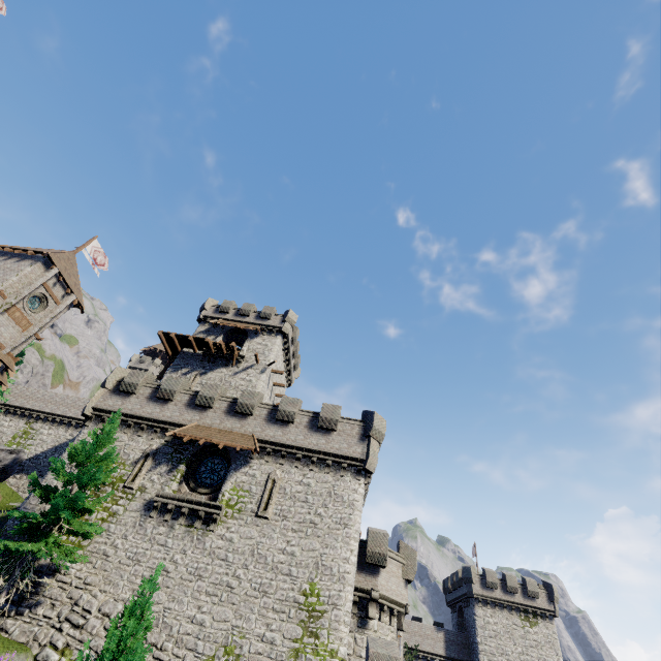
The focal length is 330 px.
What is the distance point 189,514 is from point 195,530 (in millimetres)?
980

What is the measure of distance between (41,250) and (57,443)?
20.4 metres

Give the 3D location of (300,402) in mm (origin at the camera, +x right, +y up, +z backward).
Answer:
(-2205, -5196, -23922)

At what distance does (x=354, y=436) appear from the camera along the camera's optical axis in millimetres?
22500

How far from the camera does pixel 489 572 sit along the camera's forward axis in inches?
1706

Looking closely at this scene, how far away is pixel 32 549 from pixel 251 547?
31.6 feet

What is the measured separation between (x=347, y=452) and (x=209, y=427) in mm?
9598

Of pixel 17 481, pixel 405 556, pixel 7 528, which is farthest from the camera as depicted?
pixel 17 481

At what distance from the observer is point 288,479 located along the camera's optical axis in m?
20.7

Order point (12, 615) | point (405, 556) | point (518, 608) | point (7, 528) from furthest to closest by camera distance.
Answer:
point (518, 608) > point (405, 556) > point (7, 528) > point (12, 615)

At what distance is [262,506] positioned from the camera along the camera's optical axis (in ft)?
63.8

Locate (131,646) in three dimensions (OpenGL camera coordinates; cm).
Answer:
(-580, -921, -965)

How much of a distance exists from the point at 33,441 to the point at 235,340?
24.0 metres

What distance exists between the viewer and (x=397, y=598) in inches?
834

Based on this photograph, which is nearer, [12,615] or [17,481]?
[12,615]

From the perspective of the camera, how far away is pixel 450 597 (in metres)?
48.2

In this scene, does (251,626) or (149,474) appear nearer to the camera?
(251,626)

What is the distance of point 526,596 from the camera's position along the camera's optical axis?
138 ft

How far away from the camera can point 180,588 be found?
55.0 ft

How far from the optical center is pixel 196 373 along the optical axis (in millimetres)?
32969

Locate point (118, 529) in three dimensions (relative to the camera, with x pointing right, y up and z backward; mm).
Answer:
(-11911, -11157, -18547)

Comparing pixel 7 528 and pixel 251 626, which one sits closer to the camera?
pixel 251 626

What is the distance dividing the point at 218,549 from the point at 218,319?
25.3 meters
